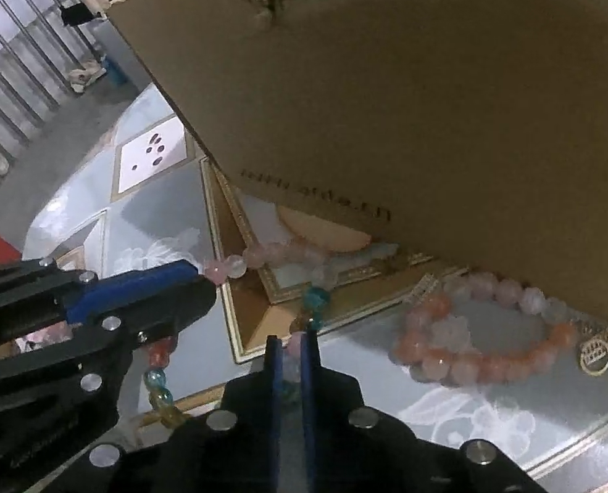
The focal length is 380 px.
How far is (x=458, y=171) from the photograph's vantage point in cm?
9.0

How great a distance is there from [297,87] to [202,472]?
9.5 centimetres

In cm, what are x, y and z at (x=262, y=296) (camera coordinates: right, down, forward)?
(-1.7, 2.0, 15.4)

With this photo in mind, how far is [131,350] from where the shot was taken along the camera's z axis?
4.58 inches

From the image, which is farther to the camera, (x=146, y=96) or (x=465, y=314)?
(x=146, y=96)

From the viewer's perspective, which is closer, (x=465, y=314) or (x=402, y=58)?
(x=402, y=58)

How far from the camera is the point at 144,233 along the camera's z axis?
0.657ft

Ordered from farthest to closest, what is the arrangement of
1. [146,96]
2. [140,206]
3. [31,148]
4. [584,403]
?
[31,148], [146,96], [140,206], [584,403]

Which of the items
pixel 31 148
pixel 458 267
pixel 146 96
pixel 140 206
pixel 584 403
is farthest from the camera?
pixel 31 148

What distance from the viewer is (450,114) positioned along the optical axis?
0.249 feet

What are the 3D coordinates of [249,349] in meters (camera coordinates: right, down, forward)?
(-0.021, 0.040, 0.143)

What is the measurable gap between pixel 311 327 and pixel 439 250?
5.5 cm

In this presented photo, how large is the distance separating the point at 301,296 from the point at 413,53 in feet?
0.338

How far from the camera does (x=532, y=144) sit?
0.068 meters

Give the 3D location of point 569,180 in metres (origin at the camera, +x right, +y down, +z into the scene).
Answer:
(0.060, -0.015, 0.069)

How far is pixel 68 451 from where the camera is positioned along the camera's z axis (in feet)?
0.250

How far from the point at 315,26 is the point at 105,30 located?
1.495 m

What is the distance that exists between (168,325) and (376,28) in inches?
4.61

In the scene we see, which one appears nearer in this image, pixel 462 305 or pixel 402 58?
pixel 402 58

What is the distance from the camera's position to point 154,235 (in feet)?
0.644

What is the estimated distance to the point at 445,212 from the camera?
0.108 metres

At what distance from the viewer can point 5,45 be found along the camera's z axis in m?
1.498

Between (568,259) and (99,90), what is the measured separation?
228.3cm
